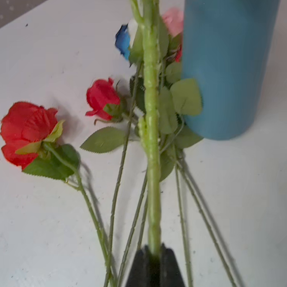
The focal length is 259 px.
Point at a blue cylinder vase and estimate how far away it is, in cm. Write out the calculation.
Position in the image: (226, 55)
Edge pixels: (183, 26), (272, 37)
Apparent size = √((272 − 183)² + (37 − 26)²) = 90 px
Physical size ≈ 7.8 cm
Depth = focal length × physical size ÷ apparent size = 259 × 7.8 ÷ 90 = 22.4 cm
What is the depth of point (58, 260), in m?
0.30
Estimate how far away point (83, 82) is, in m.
0.43
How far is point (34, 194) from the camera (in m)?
0.34
